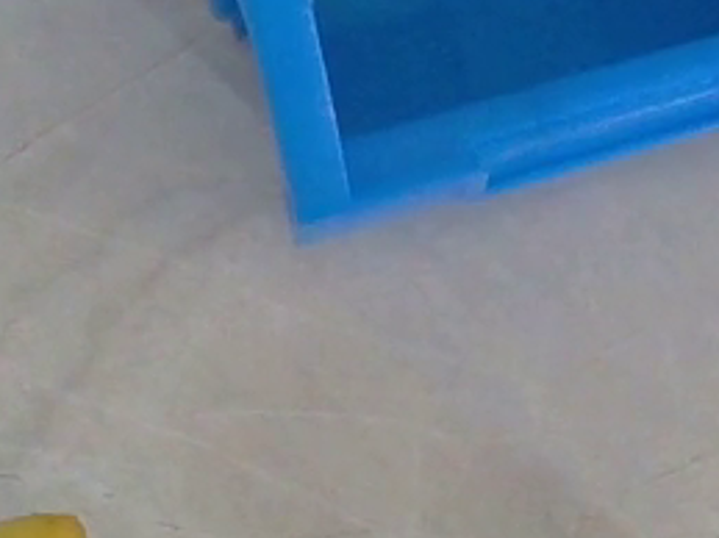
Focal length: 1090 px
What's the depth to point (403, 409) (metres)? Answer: 0.272 m
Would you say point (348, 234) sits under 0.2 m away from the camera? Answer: Nope
